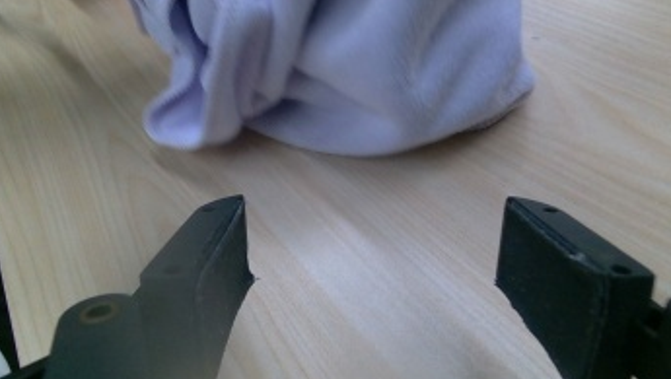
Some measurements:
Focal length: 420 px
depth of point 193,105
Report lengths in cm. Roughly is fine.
Maybe 21 centimeters.
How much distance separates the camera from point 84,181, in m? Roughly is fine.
0.22 meters from the camera.
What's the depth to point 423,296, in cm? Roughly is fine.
It's roughly 15 centimeters from the lens.
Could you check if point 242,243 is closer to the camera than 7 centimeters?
no
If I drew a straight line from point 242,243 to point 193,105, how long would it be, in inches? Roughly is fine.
Estimated: 5 inches.
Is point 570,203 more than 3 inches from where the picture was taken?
yes
